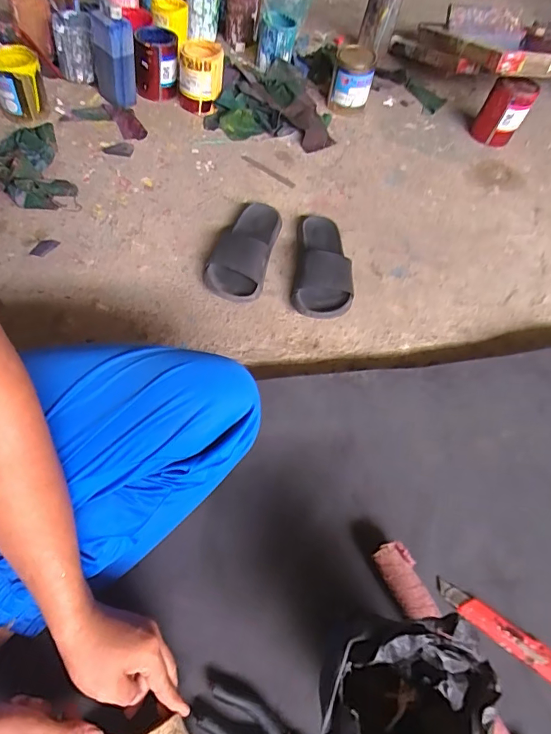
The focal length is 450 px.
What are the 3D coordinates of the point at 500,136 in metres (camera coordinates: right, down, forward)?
(0.575, -0.600, 1.198)

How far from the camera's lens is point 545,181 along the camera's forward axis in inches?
44.89

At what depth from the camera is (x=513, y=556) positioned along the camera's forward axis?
641 millimetres

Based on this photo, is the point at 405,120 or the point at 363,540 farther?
the point at 405,120

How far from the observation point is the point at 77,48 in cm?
97.2

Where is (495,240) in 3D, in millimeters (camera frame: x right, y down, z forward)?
(482, -284, 1038)

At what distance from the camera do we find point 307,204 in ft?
3.295

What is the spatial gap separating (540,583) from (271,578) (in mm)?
349

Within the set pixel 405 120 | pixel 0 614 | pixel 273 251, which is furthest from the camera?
pixel 405 120

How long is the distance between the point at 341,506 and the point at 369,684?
19.6 centimetres

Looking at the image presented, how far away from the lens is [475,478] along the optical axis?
0.680 metres

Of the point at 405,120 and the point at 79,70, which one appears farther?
the point at 405,120

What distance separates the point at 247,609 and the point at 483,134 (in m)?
1.285

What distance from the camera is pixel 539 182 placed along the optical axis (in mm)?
1137

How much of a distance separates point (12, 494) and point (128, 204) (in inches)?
27.26

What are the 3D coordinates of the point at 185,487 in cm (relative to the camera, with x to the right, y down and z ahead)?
(-10.3, 13.5, 50.3)

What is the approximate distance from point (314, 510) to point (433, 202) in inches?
31.21

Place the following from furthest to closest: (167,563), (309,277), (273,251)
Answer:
(273,251) > (309,277) > (167,563)

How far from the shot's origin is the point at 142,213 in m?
0.884

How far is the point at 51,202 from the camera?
841 mm

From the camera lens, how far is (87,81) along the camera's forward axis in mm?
1019

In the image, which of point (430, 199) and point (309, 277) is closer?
point (309, 277)

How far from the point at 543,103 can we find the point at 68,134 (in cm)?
129.6
